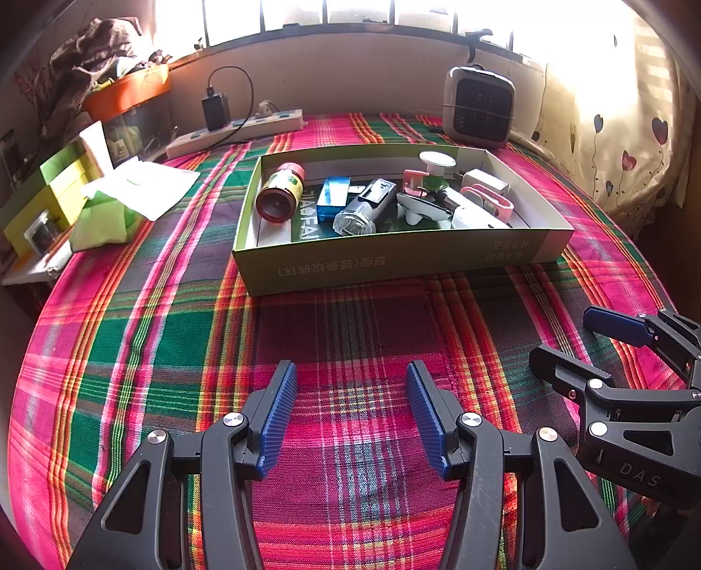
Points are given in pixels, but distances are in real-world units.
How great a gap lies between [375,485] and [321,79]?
65.9 cm

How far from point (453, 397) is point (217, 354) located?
11.9 centimetres

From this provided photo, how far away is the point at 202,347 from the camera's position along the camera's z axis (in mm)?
136

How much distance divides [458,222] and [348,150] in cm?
12.7

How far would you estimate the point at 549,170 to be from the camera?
338 millimetres

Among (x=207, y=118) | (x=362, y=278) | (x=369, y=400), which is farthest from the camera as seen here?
(x=207, y=118)

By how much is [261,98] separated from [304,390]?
630 millimetres

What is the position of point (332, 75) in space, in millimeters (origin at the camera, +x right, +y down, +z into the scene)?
(-36, -481, 436)

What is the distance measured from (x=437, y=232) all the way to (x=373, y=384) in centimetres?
8.6

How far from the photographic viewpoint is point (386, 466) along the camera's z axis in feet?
0.326

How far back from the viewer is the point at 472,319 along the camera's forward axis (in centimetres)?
14.7

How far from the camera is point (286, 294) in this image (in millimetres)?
159

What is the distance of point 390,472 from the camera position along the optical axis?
9.8cm

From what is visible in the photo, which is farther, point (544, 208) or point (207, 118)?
point (207, 118)

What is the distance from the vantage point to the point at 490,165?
0.241 m

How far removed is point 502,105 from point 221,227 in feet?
1.423

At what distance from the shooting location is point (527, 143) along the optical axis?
398 mm

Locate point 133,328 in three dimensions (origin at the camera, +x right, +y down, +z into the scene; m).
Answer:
(-0.150, 0.021, 0.143)

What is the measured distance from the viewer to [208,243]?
19.4 cm

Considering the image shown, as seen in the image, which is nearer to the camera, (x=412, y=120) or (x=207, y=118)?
(x=207, y=118)

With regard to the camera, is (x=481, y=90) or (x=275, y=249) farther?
(x=481, y=90)

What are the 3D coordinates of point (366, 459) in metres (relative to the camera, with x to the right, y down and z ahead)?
(0.007, 0.069, 0.101)

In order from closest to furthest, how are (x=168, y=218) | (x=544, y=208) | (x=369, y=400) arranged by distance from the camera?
(x=369, y=400) → (x=544, y=208) → (x=168, y=218)
